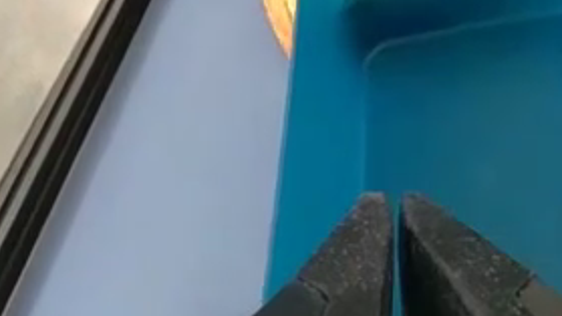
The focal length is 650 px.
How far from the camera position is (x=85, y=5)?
6.565ft

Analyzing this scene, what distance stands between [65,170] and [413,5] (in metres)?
0.205

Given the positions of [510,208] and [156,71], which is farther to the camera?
[156,71]

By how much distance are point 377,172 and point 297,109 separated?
0.061 m

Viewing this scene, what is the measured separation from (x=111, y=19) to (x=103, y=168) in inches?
3.87

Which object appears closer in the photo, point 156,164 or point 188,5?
point 156,164

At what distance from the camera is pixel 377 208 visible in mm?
98

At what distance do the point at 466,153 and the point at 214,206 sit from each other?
120mm

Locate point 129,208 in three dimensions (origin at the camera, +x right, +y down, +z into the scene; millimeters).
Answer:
(-75, 24, 336)

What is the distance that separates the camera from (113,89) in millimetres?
386

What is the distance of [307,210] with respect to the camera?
0.765 feet

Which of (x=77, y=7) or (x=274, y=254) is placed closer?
(x=274, y=254)

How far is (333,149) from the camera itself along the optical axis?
264 mm

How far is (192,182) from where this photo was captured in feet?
1.078

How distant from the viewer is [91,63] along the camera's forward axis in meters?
0.384

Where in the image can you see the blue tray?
[492,141]

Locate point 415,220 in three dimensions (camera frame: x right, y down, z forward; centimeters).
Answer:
(1.9, 0.9, 9.2)

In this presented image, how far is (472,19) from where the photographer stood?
0.303 metres
